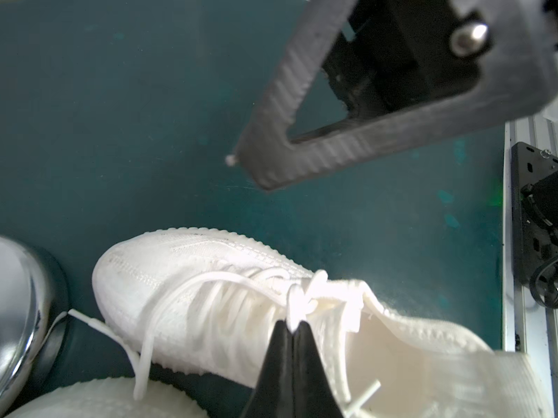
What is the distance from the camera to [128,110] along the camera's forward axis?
0.268 metres

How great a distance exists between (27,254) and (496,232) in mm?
420

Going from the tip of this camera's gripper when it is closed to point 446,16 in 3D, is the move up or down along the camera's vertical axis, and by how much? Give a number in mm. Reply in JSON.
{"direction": "up", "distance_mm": 84}

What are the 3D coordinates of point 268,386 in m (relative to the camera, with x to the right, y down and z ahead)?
(-0.003, 0.045, 0.065)

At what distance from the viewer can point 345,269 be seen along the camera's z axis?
0.691 ft

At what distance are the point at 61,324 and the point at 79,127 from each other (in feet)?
0.597

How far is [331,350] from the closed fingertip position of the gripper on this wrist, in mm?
28

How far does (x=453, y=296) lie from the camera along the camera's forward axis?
0.682 feet

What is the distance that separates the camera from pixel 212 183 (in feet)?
0.778

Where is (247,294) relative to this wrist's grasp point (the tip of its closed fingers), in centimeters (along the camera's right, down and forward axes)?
(-2.4, -0.2, 4.3)

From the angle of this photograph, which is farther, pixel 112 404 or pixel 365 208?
pixel 365 208

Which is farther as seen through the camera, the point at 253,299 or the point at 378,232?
the point at 378,232

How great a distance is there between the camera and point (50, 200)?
8.45 inches

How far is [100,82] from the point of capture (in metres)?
0.283

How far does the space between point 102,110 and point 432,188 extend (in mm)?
378

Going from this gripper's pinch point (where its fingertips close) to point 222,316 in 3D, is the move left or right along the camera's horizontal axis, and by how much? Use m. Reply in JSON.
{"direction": "left", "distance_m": 0.038}

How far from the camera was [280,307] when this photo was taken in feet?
0.426

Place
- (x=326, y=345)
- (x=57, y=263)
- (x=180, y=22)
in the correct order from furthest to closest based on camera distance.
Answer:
(x=180, y=22) > (x=57, y=263) > (x=326, y=345)

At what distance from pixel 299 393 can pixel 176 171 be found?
22.1 centimetres

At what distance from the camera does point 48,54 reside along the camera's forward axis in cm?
29.4

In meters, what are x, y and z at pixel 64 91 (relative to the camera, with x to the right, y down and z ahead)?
(-0.238, -0.123, 0.271)

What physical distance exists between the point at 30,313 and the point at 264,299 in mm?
151

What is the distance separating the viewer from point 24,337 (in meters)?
0.154

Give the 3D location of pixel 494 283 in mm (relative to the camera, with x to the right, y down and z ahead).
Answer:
(210, 68, 217)

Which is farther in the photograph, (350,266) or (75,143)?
(75,143)

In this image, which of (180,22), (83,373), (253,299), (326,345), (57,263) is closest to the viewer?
(326,345)

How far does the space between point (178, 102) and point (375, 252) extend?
0.270m
